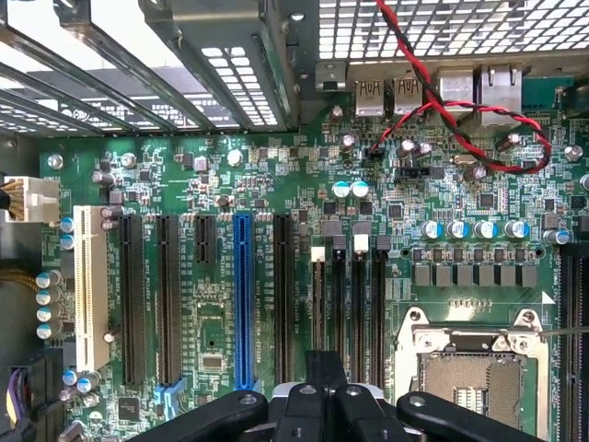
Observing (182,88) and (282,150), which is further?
(282,150)

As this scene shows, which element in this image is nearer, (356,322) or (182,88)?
(182,88)

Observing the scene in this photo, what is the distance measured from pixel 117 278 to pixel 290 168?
11.2 cm

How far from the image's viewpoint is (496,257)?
7.18 inches

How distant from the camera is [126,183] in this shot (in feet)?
0.644

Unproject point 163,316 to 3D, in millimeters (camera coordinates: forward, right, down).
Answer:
(188, -68, 47)

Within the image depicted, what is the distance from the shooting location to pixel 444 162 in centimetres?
18.5

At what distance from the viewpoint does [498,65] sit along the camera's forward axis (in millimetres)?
152

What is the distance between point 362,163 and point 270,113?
5.6cm

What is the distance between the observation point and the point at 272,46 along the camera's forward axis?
0.098 meters

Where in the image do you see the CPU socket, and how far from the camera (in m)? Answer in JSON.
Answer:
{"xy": [474, 382], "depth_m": 0.184}

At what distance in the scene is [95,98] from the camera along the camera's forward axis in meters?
0.140

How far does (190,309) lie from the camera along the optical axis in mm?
196

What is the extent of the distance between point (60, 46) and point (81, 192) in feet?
0.385

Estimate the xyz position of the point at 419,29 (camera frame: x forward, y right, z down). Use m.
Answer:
(0.125, 0.044, -0.069)

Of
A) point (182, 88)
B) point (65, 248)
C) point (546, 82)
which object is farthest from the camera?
point (65, 248)

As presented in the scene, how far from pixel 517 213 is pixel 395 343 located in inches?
3.58

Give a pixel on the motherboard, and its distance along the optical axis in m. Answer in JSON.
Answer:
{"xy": [222, 323], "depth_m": 0.195}

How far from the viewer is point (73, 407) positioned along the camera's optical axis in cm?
20.1
